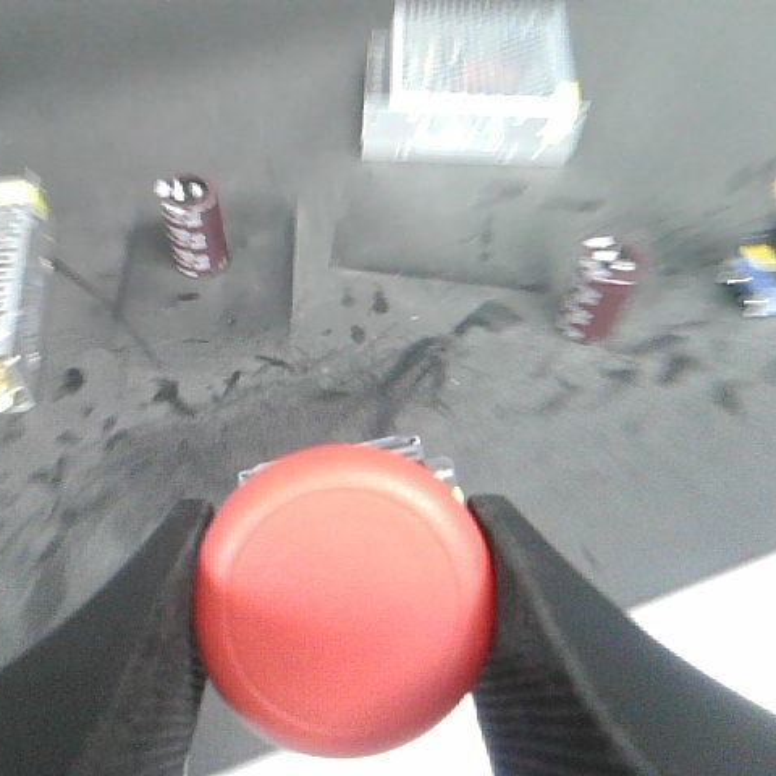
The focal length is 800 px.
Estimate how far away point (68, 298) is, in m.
0.441
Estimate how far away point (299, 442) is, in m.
0.384
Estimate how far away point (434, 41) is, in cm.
52.3
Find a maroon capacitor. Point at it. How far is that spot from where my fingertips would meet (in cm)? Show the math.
Where the fingertips would meet: at (345, 553), depth ≈ 12.0 cm
Maroon capacitor: at (189, 202), depth ≈ 41.3 cm
Forward = object depth - fingertip depth = 41.3 - 12.0 = 29.3 cm
Right of the fingertips ≈ -7.9 cm
Down from the fingertips ≈ -10.7 cm
Total distance = sqrt(forward^2 + right^2 + down^2) = sqrt(29.3^2 + (-7.9)^2 + (-10.7)^2) = 32.2 cm
